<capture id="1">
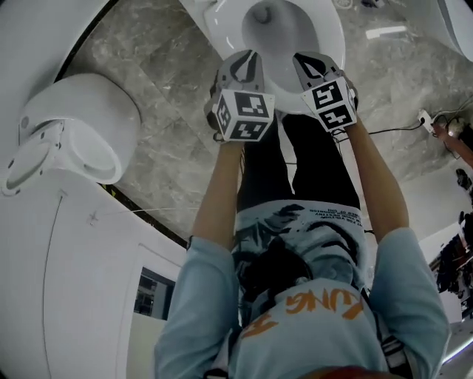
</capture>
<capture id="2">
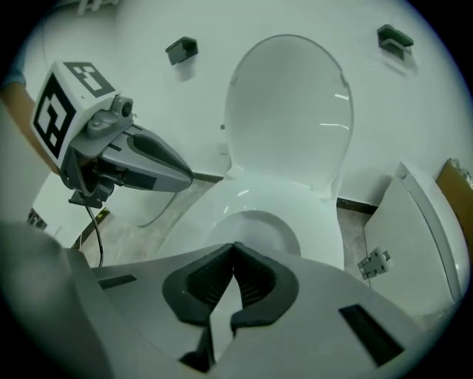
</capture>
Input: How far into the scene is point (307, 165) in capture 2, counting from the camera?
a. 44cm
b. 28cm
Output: b
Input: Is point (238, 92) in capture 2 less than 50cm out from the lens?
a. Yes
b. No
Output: a
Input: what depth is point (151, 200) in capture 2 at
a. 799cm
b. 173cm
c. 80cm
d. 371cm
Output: c
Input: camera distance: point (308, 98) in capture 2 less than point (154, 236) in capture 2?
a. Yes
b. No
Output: a
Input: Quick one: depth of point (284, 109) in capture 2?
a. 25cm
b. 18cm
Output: a
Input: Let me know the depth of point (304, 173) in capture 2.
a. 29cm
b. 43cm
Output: a
